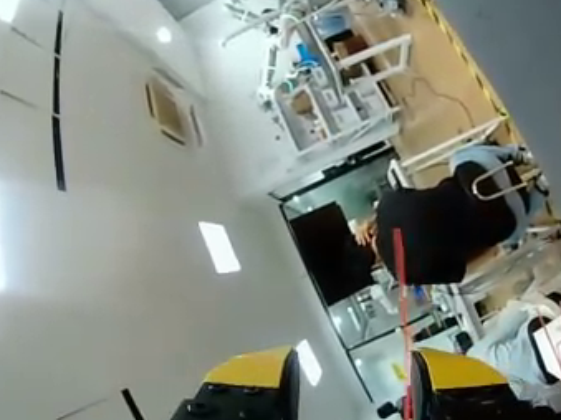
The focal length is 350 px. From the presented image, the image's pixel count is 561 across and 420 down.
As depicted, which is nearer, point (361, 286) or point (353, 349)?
point (361, 286)

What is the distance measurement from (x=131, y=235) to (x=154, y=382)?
3.575ft

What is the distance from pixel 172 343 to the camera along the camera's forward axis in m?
2.385

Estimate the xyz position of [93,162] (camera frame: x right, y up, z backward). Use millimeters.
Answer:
(-1442, 335, -2368)

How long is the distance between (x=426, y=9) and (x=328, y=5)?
717mm

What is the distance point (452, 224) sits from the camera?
4.115 ft

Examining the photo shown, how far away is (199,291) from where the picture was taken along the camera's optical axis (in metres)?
3.091

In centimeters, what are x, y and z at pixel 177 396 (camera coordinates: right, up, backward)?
(-76.9, -126.1, -210.4)

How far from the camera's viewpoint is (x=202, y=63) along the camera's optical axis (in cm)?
526.6

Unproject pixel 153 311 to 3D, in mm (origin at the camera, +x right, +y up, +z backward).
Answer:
(-952, -725, -2355)

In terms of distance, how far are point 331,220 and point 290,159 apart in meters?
2.751

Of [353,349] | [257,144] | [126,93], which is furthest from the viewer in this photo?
[353,349]

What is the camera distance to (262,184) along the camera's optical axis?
502.2 centimetres

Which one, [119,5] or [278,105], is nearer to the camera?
[119,5]

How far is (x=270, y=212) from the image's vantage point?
20.157 feet

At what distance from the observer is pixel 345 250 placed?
2.203m

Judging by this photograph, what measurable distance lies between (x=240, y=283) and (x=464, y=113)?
294.2 cm

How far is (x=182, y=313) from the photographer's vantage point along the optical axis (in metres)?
2.689

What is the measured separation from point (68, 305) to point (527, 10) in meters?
2.151

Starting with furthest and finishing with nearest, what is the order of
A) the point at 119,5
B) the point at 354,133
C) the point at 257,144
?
the point at 257,144 → the point at 354,133 → the point at 119,5

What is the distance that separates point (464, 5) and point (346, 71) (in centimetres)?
440.5

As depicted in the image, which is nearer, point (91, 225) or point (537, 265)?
point (537, 265)

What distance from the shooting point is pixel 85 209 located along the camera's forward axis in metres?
2.115
